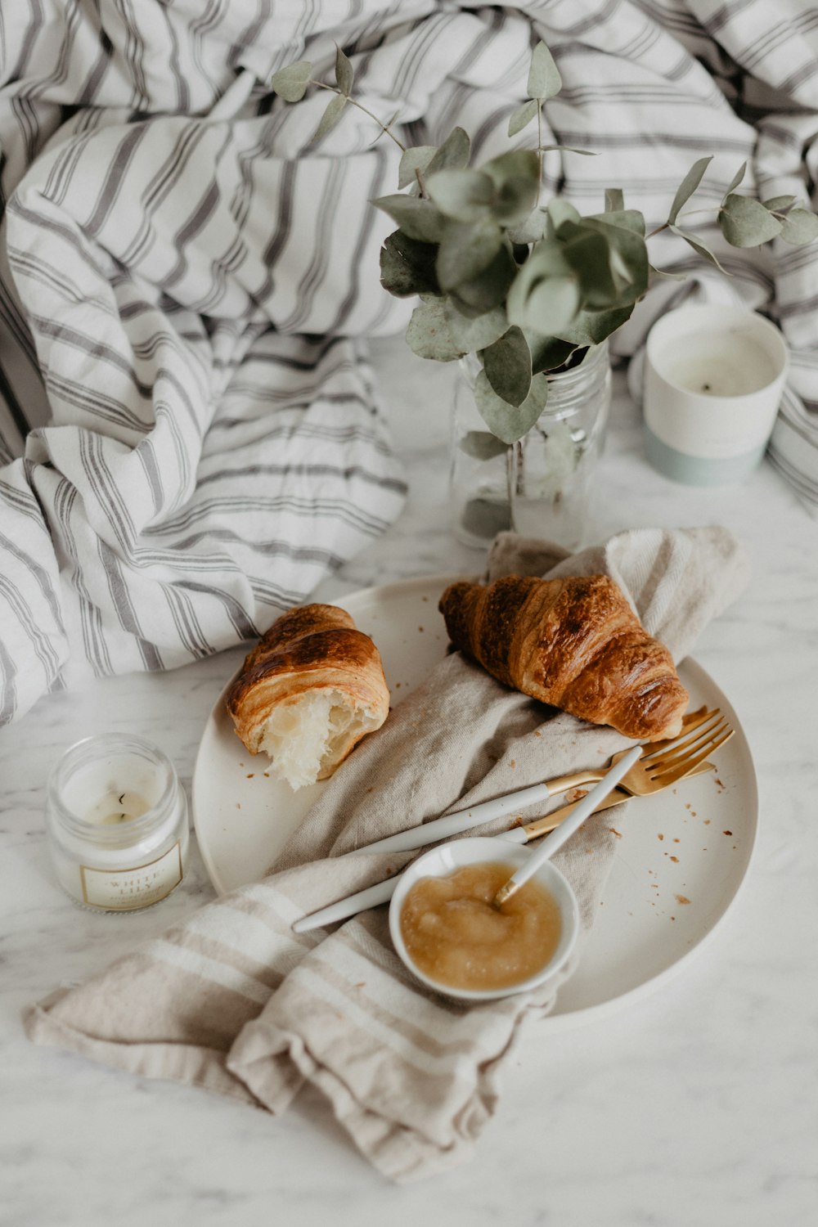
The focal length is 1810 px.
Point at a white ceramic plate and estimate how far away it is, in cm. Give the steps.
Location: (649, 860)
Edges: (208, 733), (742, 880)
Apparent span = √((742 − 208)² + (880 − 733)²) = 554 px
Actual span ≈ 26.9 cm
Depth = focal length × actual span / apparent span = 1810 × 26.9 / 554 = 87.9 cm
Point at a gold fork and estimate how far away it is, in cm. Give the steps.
Location: (660, 758)
Edges: (550, 795), (731, 729)
Apparent span = √((731 − 550)² + (795 − 729)²) = 193 px
Actual span ≈ 9.6 cm
Depth = focal length × actual span / apparent span = 1810 × 9.6 / 193 = 90.0 cm
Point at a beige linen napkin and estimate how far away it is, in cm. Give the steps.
Location: (350, 969)
Edges: (217, 1087), (712, 528)
Apparent span = √((712 − 217)² + (1087 − 528)²) = 747 px
Actual span ≈ 33.0 cm
Depth = focal length × actual span / apparent span = 1810 × 33.0 / 747 = 80.0 cm
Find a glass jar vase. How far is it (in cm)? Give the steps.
Location: (531, 461)
Edges: (465, 542), (607, 346)
Apparent span = √((607 − 465)² + (542 − 346)²) = 242 px
Actual span ≈ 13.1 cm
Depth = focal length × actual span / apparent span = 1810 × 13.1 / 242 = 98.0 cm
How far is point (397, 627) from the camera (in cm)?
97.7
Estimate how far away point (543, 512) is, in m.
0.99
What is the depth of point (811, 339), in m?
1.06
